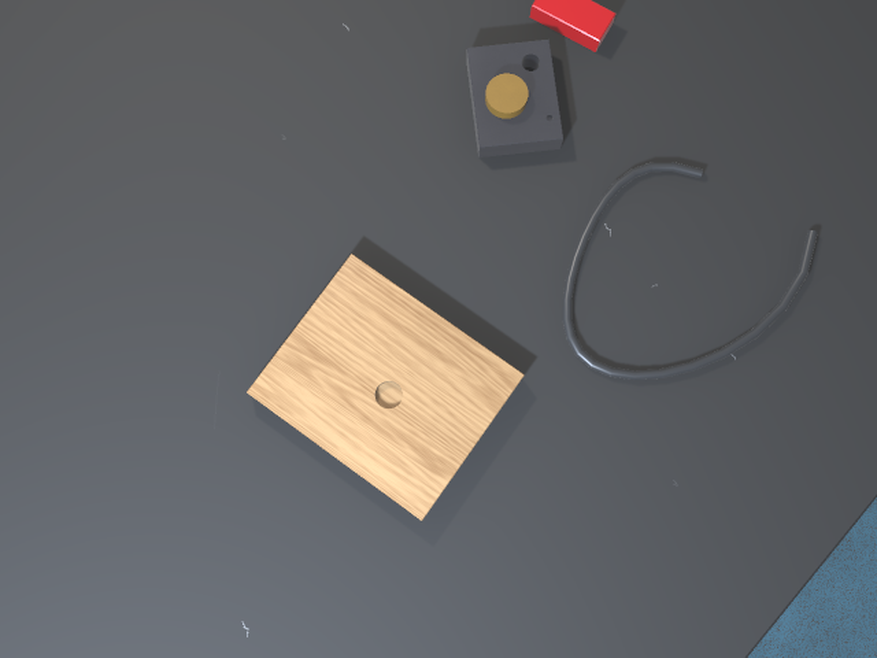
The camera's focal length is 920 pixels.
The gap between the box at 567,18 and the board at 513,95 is 18 mm.
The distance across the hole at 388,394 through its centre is 18 mm.
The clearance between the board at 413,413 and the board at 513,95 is 112 mm.
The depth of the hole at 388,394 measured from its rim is 5 mm.
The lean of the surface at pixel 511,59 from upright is 90 degrees.
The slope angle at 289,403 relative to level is 0 degrees.
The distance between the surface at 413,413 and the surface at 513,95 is 229 mm.
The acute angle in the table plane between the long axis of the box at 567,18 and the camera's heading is 59 degrees.
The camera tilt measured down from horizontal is 79 degrees.
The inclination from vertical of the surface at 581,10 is 90 degrees.
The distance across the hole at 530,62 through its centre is 13 mm.
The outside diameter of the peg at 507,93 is 29 mm.
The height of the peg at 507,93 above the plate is 9 mm.
